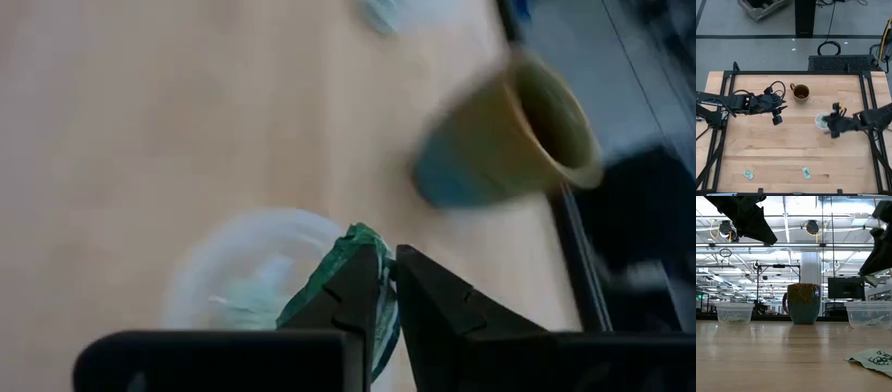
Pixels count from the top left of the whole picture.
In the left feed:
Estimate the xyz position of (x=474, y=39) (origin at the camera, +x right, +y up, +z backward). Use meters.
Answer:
(0.165, 0.210, -0.465)

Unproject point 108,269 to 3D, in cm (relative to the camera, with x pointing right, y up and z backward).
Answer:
(-11.6, -3.4, -16.8)

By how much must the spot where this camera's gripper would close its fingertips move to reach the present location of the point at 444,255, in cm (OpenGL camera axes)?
(6.8, -2.9, -18.4)

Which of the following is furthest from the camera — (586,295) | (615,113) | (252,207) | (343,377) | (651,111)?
(651,111)

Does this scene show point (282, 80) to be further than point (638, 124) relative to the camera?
No

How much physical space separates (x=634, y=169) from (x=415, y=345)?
2.243 meters

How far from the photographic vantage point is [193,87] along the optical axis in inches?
8.75

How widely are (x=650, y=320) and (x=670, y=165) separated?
91.3 centimetres

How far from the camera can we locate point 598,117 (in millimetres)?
3033

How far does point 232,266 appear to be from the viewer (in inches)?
7.83

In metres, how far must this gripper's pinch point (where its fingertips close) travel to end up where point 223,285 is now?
0.119

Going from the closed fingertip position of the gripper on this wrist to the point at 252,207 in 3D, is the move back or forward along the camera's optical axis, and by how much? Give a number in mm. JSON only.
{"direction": "forward", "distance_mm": 109}

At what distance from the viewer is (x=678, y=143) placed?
131.82 inches

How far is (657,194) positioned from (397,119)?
2.011m

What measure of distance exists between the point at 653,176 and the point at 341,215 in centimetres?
210.5

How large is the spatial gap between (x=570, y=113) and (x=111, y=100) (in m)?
0.308

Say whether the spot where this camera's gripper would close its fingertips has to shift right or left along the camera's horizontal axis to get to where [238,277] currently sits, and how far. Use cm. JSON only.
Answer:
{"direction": "left", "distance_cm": 7.3}

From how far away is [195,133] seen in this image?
0.213 metres

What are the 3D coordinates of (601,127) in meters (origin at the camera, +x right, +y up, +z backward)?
(2.154, 0.605, -2.992)

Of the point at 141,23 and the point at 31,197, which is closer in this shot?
the point at 31,197

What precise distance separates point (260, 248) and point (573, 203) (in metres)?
0.370

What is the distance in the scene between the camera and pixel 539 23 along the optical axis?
3158 mm

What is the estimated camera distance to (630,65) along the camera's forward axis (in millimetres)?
3933

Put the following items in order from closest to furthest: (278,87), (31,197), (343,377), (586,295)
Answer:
(343,377)
(31,197)
(278,87)
(586,295)

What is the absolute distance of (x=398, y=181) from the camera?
29.4cm

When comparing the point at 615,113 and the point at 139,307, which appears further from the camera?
the point at 615,113

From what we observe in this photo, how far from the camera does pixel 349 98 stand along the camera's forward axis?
296 millimetres
